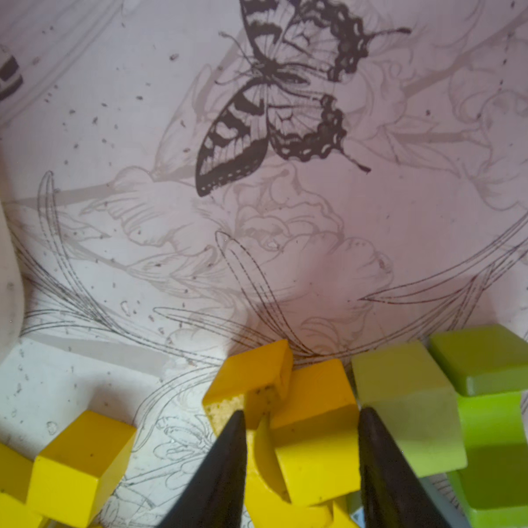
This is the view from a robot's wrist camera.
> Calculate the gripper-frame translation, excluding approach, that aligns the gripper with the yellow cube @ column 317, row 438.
right by 4 millimetres, down by 0 millimetres
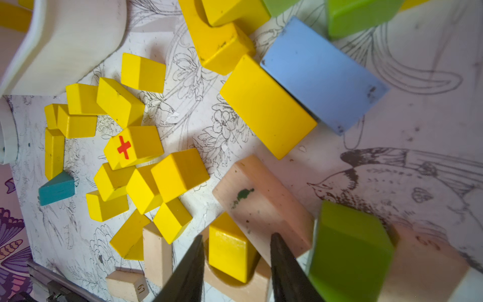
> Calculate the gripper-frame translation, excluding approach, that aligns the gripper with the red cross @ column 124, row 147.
left by 104 millimetres, up by 19 millimetres
